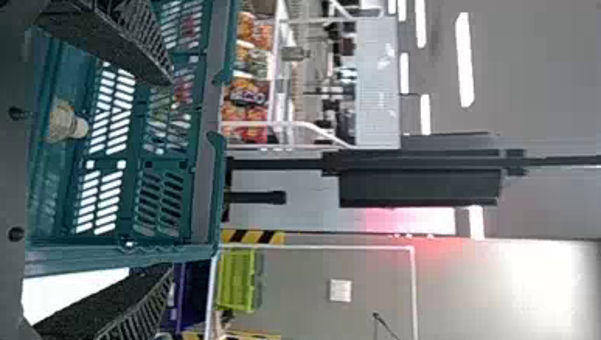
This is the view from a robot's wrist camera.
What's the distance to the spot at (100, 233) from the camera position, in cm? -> That's 49.8 cm.
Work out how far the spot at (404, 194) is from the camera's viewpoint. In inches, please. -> 58.8 in or so.
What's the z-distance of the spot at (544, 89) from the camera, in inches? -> It's about 102.7 in away.
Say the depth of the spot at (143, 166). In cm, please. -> Looks like 51.2 cm.
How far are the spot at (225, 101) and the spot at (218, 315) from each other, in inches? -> It comes to 46.5 in.
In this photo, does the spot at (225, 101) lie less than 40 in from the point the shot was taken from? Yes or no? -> No.
